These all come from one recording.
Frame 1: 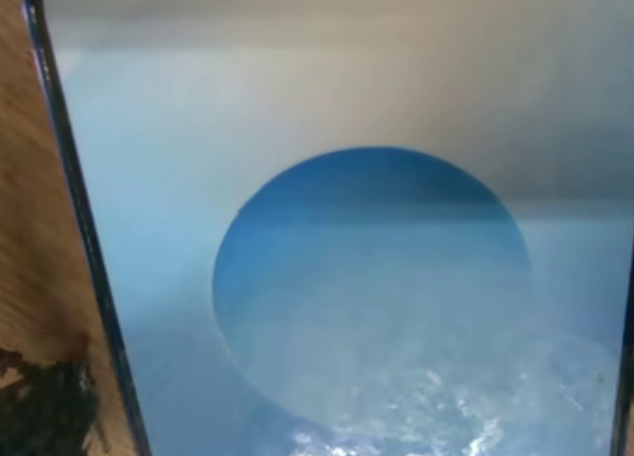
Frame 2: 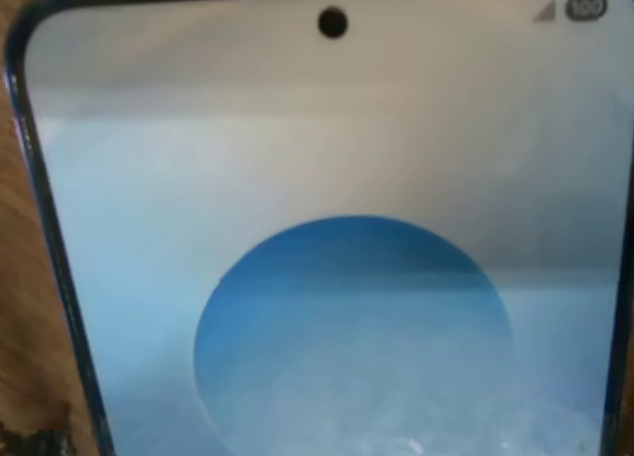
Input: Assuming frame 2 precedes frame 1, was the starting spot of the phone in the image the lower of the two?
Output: yes
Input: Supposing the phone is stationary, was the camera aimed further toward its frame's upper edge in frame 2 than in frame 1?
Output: yes
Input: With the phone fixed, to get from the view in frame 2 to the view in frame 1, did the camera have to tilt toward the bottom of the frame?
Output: yes
